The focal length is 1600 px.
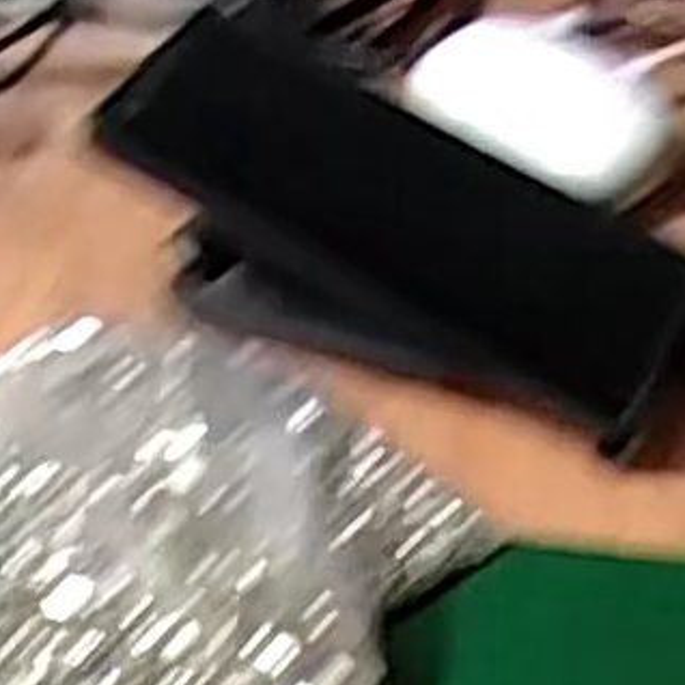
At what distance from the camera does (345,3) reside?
24.24 inches

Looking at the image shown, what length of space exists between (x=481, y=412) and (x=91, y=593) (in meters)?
0.124

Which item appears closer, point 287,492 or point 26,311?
point 287,492

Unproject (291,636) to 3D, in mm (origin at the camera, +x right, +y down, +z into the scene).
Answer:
(-11, 64, 354)

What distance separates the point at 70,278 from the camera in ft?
1.645

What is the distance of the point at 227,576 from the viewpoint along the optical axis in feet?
1.191

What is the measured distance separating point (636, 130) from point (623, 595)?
179 mm

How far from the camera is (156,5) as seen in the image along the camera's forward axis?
61.5 centimetres

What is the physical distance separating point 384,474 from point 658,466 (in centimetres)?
7.5

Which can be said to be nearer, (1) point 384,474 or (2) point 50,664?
(2) point 50,664

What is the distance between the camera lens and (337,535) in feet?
1.242

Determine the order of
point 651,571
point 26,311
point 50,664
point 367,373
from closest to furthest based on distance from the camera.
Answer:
point 50,664
point 651,571
point 367,373
point 26,311

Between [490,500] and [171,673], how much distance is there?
0.104m

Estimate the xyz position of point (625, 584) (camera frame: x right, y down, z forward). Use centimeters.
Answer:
(6.8, 5.8, 38.4)

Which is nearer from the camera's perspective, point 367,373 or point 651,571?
point 651,571

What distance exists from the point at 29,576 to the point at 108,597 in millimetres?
20

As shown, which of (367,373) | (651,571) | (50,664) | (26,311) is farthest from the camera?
(26,311)

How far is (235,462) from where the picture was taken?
38.6 cm

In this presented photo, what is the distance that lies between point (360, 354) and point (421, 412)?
1.11 inches

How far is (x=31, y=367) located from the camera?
40.5 cm

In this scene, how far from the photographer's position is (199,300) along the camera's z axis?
0.473m

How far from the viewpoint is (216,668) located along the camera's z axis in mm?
349

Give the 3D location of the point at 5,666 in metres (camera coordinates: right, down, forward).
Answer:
(-0.073, 0.070, 0.352)
